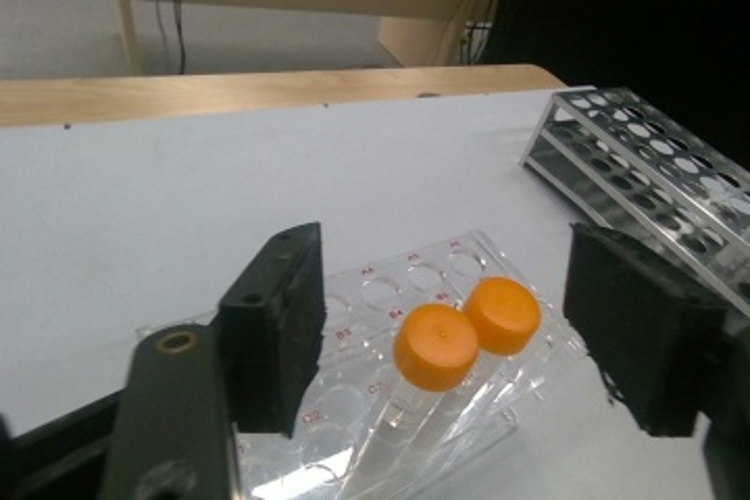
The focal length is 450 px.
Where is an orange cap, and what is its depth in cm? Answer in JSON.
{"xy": [434, 342], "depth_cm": 11.3}
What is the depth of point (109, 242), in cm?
25.7
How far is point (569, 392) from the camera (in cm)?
26.0
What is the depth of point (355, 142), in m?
0.38
